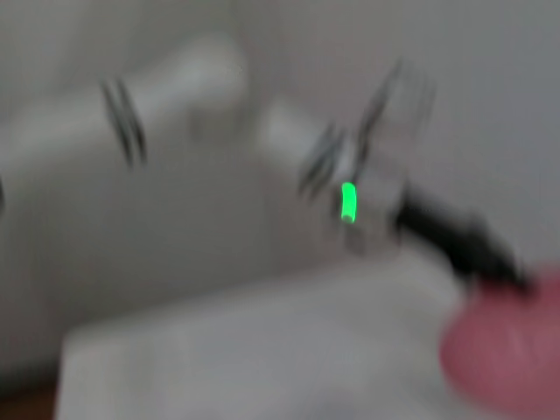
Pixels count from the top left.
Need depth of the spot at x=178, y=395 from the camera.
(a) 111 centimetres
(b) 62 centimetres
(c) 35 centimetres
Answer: b
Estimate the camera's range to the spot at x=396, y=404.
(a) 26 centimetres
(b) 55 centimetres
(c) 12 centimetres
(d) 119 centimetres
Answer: b
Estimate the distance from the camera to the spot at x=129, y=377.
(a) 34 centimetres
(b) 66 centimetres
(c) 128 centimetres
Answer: b
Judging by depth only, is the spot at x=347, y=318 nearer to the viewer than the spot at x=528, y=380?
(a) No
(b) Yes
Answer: a
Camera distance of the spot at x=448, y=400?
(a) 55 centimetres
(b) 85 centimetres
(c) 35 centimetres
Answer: a
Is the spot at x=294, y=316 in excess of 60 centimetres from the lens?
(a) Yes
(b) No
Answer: a
